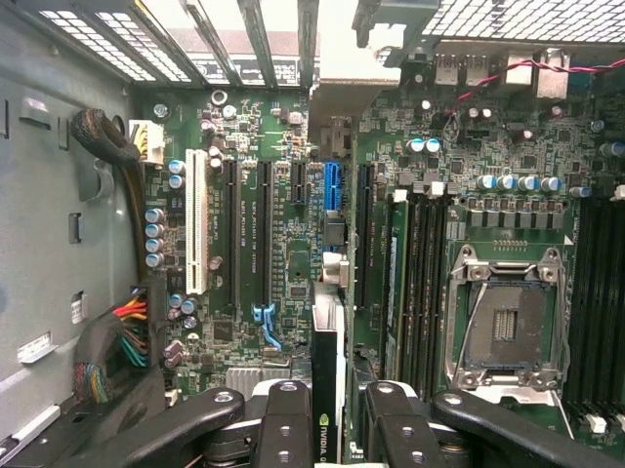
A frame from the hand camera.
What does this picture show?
A black robotic gripper is working inside an open computer case, above a green motherboard with card slots and an exposed processor socket.
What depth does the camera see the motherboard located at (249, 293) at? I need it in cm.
Approx. 24.4 centimeters.
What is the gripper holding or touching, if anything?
It has a graphics card with an NVIDIA logo between its fingers.
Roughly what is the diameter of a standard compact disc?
A standard compact disc is about 12 centimetres across.
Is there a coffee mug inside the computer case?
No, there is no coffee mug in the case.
